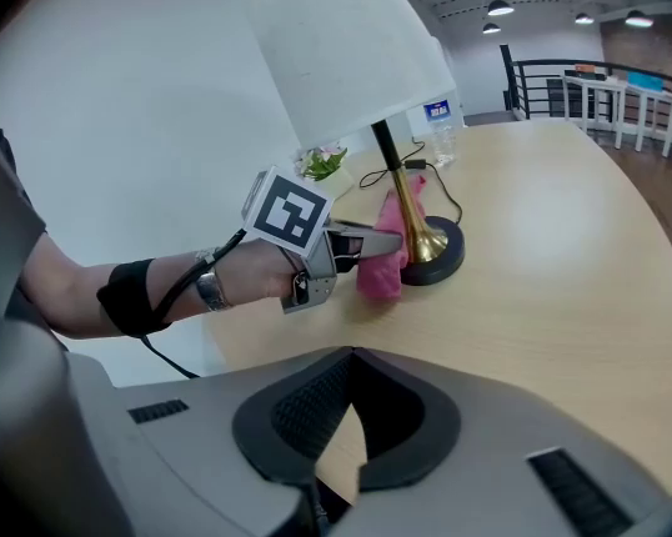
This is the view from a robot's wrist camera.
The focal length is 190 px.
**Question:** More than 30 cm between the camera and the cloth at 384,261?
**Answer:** nope

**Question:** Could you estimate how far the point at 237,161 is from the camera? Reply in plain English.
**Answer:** The point at 237,161 sits about 56.7 cm away.

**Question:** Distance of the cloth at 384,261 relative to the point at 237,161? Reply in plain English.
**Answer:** approx 63.7 cm

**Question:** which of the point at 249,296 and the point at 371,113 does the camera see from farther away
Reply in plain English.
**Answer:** the point at 249,296

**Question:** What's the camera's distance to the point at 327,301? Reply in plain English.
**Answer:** Approximately 32.0 cm.

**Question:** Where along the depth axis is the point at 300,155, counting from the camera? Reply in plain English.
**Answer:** Roughly 49.7 cm.

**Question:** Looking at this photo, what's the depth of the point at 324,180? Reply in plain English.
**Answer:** I'd estimate 55.5 cm.

